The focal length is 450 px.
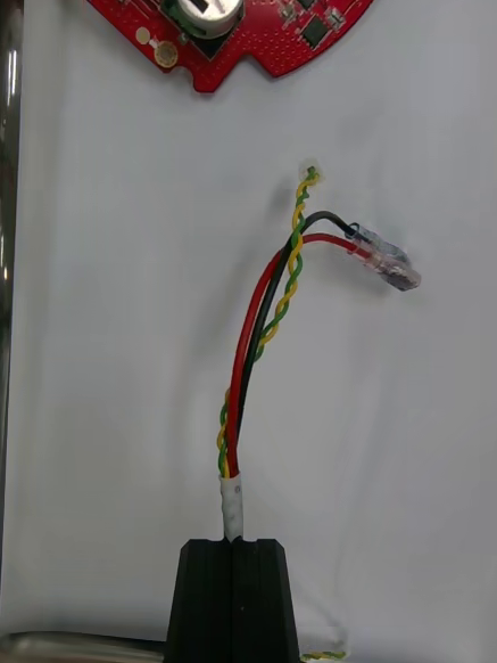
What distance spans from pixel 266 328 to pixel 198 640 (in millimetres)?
84

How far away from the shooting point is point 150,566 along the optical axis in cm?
16.3

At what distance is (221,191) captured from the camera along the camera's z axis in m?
0.129

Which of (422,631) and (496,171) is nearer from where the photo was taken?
(496,171)

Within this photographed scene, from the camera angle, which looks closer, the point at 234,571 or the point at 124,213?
the point at 234,571

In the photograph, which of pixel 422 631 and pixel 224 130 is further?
pixel 422 631

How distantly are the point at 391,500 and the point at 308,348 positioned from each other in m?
0.066

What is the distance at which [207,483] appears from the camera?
15.4cm

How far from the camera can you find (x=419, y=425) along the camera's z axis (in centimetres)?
15.2

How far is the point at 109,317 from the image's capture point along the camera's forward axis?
0.137 m

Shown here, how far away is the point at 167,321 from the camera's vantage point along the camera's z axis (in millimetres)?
138

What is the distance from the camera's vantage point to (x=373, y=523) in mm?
162

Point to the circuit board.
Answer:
(238, 22)

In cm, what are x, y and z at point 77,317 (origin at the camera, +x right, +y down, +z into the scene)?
(-5.3, -0.4, 13.7)

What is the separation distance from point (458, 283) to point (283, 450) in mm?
77

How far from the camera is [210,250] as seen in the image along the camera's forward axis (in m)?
0.133

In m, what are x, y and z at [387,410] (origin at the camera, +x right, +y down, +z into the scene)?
(0.046, 0.026, 0.150)

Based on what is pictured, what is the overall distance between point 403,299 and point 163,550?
4.79 inches
